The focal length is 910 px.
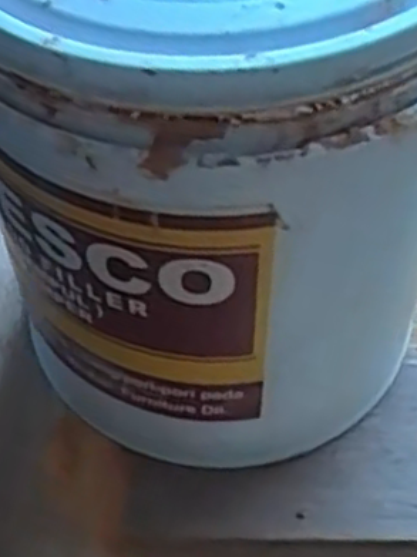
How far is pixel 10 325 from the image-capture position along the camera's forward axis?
423 mm

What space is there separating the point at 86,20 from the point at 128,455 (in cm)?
21.1

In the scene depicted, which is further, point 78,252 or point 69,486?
point 69,486

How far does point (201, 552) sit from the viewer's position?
36.8 centimetres

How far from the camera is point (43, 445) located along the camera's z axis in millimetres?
388

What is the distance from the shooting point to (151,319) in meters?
0.297

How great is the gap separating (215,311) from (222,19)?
0.097m

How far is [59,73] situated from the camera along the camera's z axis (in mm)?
225

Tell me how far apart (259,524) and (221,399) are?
6.6 cm

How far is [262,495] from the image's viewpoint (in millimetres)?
376

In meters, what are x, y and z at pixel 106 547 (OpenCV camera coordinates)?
(-0.042, 0.109, 0.366)

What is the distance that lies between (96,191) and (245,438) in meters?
0.154

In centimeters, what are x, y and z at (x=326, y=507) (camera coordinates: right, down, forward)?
(4.7, 9.3, 37.5)

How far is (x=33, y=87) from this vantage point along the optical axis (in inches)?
9.06

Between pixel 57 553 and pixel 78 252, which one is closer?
pixel 78 252

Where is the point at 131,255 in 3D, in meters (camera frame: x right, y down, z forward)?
(-0.023, -0.007, 0.271)

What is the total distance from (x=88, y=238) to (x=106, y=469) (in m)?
0.142

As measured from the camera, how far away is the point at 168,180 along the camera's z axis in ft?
0.763

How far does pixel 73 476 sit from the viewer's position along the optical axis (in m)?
0.379
